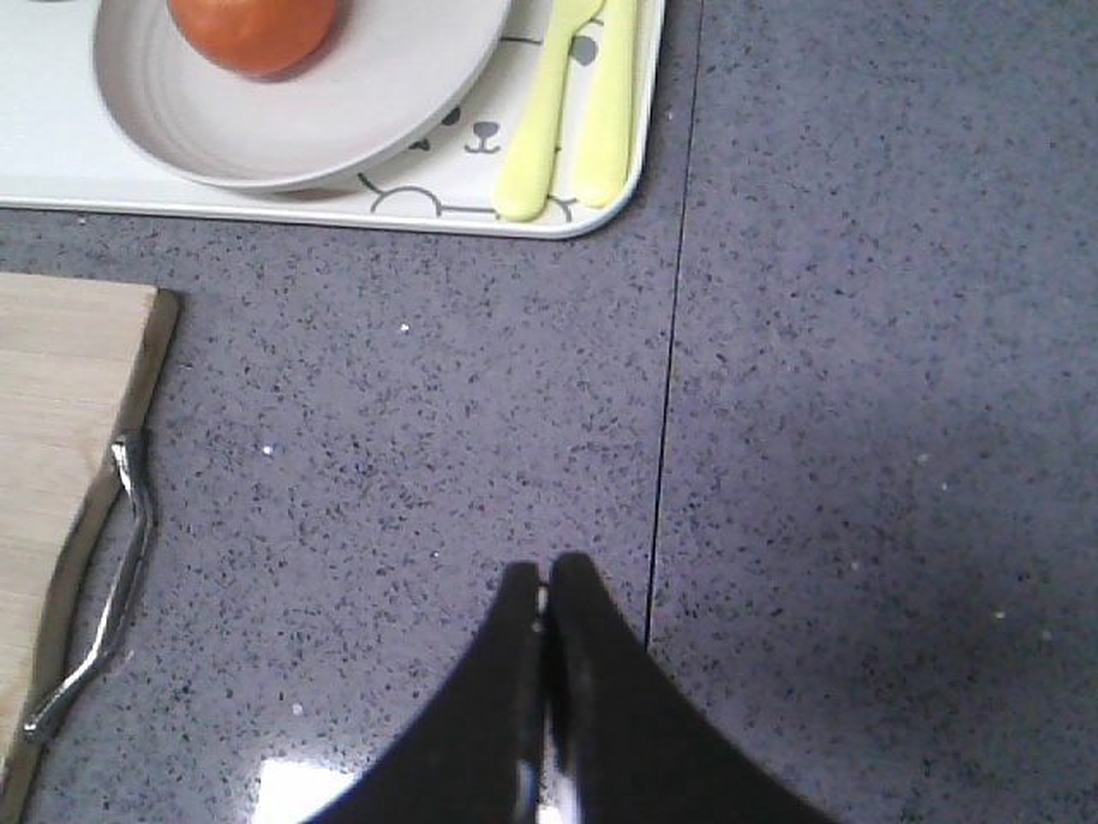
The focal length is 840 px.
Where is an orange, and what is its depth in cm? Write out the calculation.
Location: (249, 35)
Endpoints: (186, 37), (323, 37)
Span in the image = 323 - 186 = 137 px
Real span ≈ 5.6 cm
Distance from the camera = focal length · real span / span in the image = 840 · 5.6 / 137 = 34.3 cm
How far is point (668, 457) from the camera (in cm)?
31.1
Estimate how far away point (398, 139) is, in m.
0.346
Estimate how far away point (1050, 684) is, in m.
0.268
